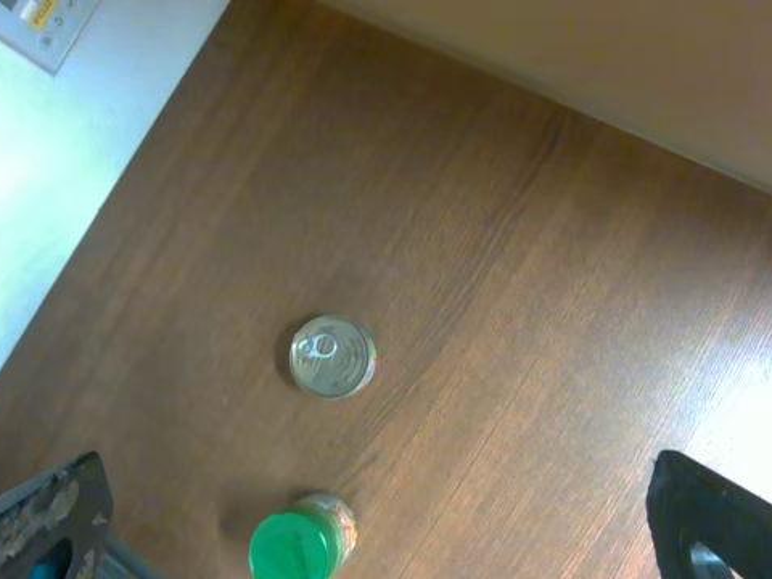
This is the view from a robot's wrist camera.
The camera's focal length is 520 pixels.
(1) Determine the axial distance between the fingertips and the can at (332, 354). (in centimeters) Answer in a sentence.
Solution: Moving straight along its axis, the tool tip reaches the level of the can at (332, 354) after 33.4 centimeters.
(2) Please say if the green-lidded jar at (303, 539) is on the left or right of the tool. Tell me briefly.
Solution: The green-lidded jar at (303, 539) lies to the gripper's left.
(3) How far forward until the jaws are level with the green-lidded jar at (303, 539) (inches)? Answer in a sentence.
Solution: The approach depth from the fingertips to the green-lidded jar at (303, 539) is about 8.3 inches.
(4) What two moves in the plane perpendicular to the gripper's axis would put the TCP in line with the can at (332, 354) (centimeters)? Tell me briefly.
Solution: It's 4.8 centimeters to the left and 18.1 centimeters down.
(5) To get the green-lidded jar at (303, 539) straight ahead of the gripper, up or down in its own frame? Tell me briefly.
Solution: Move down.
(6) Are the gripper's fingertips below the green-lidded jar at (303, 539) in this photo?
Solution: No.
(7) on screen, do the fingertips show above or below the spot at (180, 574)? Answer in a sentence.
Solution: In the picture, the fingertips are above the spot at (180, 574).
